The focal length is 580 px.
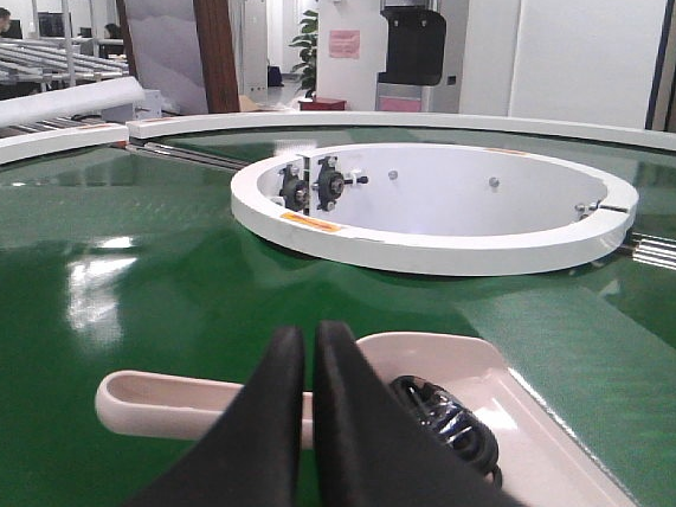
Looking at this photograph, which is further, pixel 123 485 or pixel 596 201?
pixel 596 201

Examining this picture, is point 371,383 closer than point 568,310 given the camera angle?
Yes

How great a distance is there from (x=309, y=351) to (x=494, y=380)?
0.472ft

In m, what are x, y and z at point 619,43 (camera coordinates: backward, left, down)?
(-3.492, -1.657, -1.242)

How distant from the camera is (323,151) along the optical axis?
1113 mm

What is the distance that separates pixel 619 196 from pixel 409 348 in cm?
55.8

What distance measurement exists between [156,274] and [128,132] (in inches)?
34.23

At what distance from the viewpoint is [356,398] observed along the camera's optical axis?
0.306 ft

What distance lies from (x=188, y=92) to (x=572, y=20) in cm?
263.0

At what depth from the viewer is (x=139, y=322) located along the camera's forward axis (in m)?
0.517

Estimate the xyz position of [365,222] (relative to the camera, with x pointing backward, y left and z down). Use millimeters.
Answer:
(-1178, -54, -63)

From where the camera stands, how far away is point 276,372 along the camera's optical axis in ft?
0.338

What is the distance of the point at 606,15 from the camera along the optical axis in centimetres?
347.9

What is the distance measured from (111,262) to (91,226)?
13.9 cm

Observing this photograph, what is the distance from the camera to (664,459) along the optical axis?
0.386 metres

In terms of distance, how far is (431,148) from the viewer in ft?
3.874

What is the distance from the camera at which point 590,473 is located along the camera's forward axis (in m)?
0.365

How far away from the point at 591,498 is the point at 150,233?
56.6 cm

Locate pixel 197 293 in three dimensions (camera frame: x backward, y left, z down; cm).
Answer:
(-57.8, 14.0, 4.0)

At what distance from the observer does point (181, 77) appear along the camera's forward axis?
79.83 inches

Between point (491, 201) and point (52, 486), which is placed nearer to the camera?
point (52, 486)

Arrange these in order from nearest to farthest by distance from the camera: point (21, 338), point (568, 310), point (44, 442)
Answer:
point (44, 442) < point (21, 338) < point (568, 310)

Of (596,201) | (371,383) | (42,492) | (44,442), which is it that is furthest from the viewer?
(596,201)
